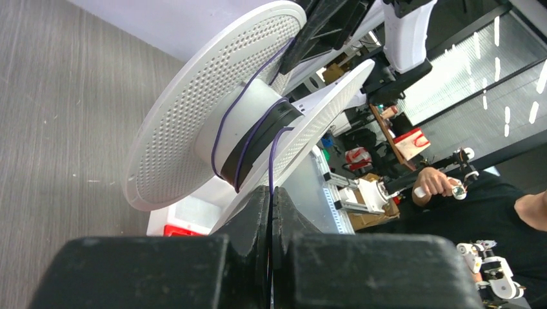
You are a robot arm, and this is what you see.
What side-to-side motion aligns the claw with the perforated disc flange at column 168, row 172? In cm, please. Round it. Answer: left: 7 centimeters
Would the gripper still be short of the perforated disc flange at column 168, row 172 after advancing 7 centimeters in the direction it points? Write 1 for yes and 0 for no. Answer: 0
